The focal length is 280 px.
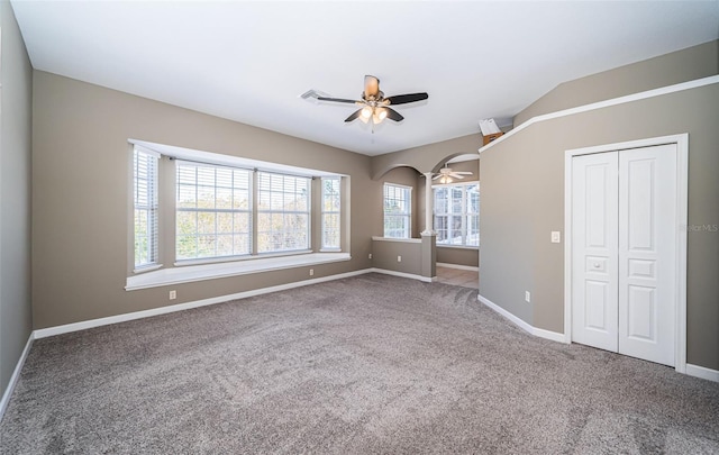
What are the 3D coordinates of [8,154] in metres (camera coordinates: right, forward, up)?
(-2.66, 2.15, 0.55)

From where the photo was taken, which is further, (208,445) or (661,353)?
(661,353)

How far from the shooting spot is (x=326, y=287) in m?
5.54

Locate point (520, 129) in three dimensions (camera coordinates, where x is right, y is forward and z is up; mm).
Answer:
(2008, 3537, 1217)

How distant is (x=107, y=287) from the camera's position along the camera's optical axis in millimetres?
3514

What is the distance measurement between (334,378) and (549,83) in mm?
4009

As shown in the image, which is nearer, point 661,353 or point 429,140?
point 661,353

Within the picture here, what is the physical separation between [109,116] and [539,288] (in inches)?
220

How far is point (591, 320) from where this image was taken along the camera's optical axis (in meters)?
2.98

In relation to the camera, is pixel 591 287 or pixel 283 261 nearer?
pixel 591 287

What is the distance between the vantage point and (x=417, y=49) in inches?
106

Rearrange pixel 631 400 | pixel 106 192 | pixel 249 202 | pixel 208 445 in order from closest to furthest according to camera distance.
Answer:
1. pixel 208 445
2. pixel 631 400
3. pixel 106 192
4. pixel 249 202

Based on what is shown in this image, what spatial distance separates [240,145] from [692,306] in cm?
571

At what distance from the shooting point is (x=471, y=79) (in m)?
3.26

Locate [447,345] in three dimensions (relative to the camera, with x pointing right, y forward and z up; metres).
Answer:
(0.94, 3.02, -1.25)

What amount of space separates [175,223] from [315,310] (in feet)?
8.75

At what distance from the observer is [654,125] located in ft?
8.45

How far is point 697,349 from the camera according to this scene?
243cm

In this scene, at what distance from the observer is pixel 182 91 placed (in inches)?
142

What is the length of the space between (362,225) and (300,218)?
1491 millimetres

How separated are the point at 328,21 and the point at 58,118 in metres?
3.28

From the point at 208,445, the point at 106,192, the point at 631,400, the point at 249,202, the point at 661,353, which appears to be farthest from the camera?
the point at 249,202

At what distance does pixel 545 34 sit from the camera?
8.19ft
